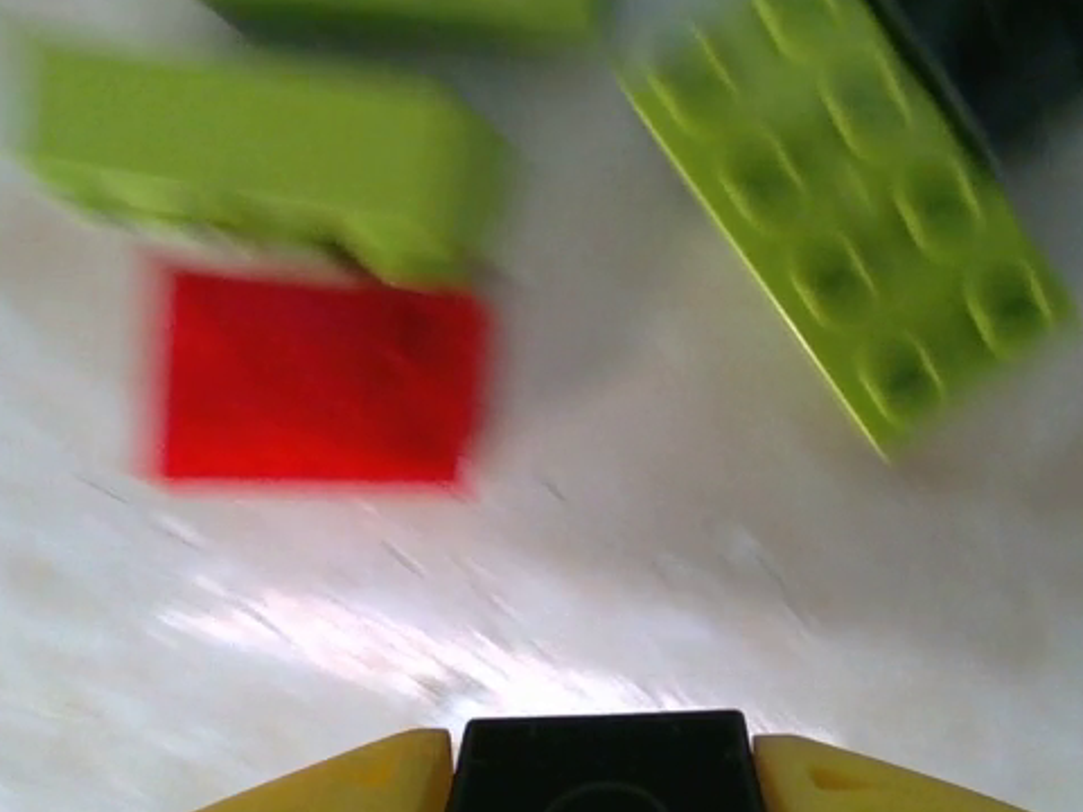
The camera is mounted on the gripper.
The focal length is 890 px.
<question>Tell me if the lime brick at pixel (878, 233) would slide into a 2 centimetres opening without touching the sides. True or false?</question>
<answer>False</answer>
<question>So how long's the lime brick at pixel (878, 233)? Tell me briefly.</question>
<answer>I'd guess 5.8 centimetres.</answer>
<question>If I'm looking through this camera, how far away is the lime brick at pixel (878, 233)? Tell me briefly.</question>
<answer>11.5 centimetres, roughly.</answer>
